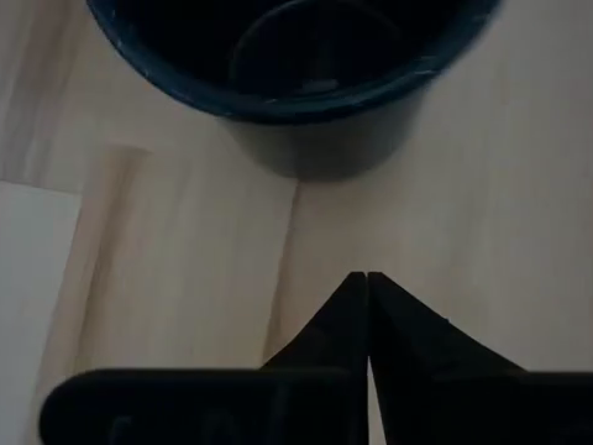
Input: How far off is point x=415, y=277 from whoever took this picture? Use millimeters. Format: JSON
Output: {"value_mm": 164}
Input: How much is the distance from point x=572, y=202 to point x=29, y=278? Use millimeters. Format: JSON
Output: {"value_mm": 237}
Input: Work out whether point x=252, y=66 or point x=456, y=26 is the more distant one. Format: JSON
Output: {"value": "point x=252, y=66"}
Input: Depth reading at point x=29, y=278? Use millimeters. Format: JSON
Output: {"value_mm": 183}
Input: Give me the range from the camera to point x=389, y=156. Use millimeters. Format: JSON
Output: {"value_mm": 173}
Input: What's the 3D distance point x=389, y=156 to point x=415, y=277? Use millimeters. Format: JSON
Output: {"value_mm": 54}
Input: the depth at point x=572, y=202? Use millimeters. Format: JSON
Output: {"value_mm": 161}
